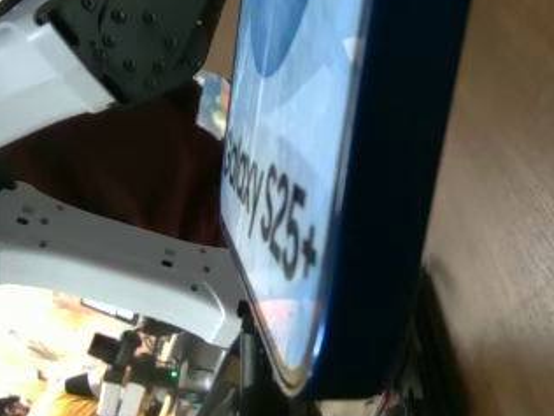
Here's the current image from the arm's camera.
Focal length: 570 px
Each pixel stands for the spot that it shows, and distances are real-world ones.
Between the point at (90, 318) and the point at (79, 399), what's the distance?
approximately 5.2 ft

How long would a straight line from the point at (507, 376) to the point at (6, 372) be?
approximately 12.9 ft

How far are the point at (458, 258) and the point at (195, 394) from each other?
approximately 4.7 ft

Tell me the distance from the viewpoint to the point at (507, 376).
approximately 1.3 ft

Quick one: depth of the point at (72, 69)?
approximately 0.9 ft

